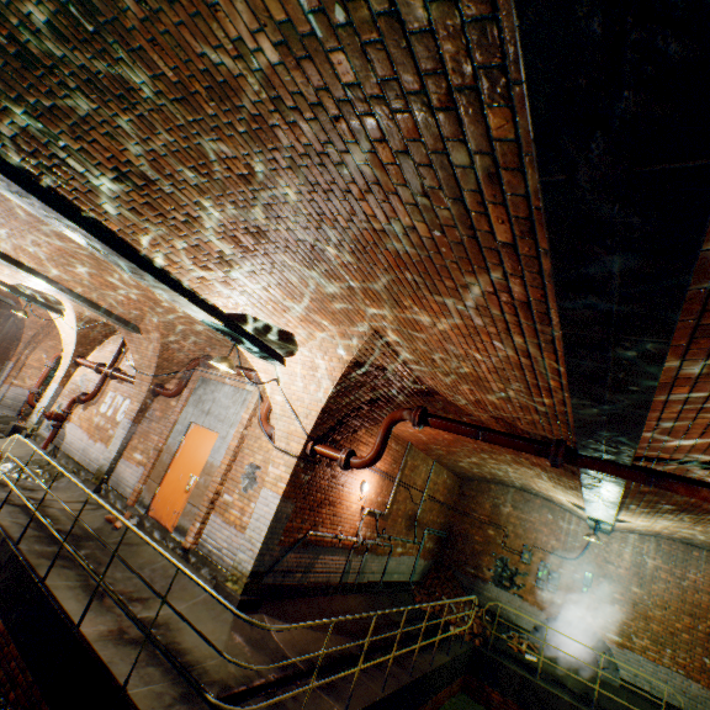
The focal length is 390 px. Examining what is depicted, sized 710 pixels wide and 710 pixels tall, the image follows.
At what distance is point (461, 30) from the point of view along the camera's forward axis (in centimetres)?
139

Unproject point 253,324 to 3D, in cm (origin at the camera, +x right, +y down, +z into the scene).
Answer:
(-152, -44, 586)

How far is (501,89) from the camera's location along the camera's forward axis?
58.9 inches

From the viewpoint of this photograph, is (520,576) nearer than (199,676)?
No

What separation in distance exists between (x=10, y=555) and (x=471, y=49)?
877 cm

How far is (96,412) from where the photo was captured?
11.2 metres

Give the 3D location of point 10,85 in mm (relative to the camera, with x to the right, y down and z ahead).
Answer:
(-2523, -1967, 2880)

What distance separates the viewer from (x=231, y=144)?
2803mm

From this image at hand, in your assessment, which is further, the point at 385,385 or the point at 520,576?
the point at 520,576

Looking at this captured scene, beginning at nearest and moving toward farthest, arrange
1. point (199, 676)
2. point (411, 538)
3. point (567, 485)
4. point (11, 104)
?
point (11, 104), point (199, 676), point (567, 485), point (411, 538)

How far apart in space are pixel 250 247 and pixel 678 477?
537 cm

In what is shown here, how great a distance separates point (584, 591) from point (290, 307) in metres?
13.1

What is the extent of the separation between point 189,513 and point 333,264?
252 inches

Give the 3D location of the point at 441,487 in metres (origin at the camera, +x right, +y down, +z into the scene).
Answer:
(3.04, 4.67, 13.83)

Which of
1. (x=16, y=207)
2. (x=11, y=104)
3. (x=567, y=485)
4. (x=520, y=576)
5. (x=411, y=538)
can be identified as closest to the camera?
(x=11, y=104)

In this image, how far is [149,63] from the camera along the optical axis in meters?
2.40

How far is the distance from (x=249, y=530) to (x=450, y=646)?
6.27 m

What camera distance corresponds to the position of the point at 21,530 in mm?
6926

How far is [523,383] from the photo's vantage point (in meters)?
4.31

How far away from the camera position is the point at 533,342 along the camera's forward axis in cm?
325

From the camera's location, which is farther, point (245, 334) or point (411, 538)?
point (411, 538)

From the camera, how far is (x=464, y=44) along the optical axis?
56.2 inches

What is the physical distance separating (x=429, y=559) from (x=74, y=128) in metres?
14.8
